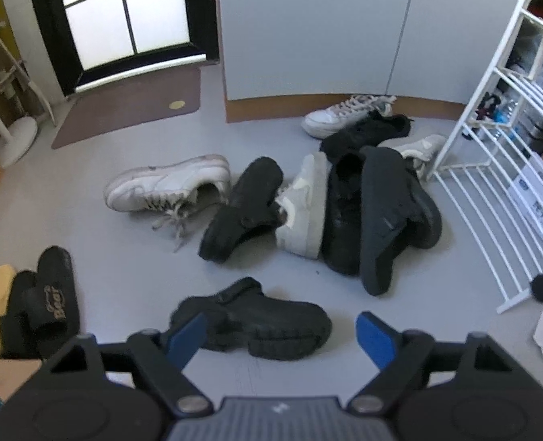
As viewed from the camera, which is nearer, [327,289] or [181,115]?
[327,289]

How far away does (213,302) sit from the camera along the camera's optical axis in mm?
465

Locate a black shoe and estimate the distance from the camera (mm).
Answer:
(343,220), 586 mm

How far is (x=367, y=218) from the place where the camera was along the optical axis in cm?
53.2

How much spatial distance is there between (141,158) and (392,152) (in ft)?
2.205

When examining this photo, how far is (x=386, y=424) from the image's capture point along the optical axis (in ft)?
0.147

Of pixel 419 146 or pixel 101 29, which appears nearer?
pixel 419 146

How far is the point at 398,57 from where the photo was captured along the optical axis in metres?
0.739

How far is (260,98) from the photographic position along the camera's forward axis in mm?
828

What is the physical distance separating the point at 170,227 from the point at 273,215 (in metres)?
0.248

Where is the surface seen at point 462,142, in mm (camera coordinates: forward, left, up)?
(899, -689, 302)

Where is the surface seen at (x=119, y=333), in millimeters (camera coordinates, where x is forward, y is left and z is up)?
(514, 309, -221)

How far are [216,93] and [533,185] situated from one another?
43.40 inches

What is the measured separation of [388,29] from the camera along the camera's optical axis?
661 mm

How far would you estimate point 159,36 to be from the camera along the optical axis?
3.371ft

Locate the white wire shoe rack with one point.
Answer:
(496,187)

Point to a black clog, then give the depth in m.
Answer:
(243,208), 0.578 m

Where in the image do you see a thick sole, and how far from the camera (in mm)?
(284, 348), 446 mm

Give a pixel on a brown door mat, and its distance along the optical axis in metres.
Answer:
(130, 107), 0.977 metres

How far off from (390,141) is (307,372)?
0.604 meters

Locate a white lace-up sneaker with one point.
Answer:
(166, 183)

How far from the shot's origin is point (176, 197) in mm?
600

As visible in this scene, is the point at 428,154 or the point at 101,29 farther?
the point at 101,29
